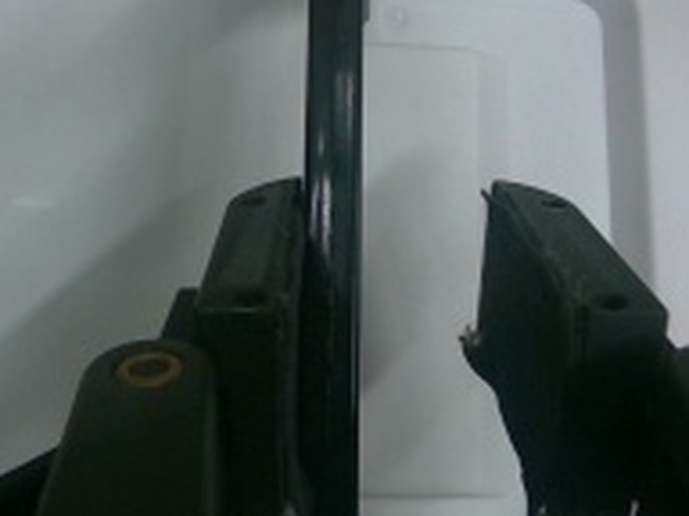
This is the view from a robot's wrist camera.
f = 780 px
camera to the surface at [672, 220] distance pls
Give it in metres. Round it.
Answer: 0.15m
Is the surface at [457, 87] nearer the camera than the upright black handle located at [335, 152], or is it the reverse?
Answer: The upright black handle located at [335, 152]
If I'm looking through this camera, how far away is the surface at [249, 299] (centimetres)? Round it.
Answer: 8cm
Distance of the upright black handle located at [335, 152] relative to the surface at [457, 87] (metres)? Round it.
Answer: 0.07m
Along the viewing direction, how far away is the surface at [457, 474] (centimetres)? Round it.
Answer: 14cm
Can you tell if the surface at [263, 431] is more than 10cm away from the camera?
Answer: No
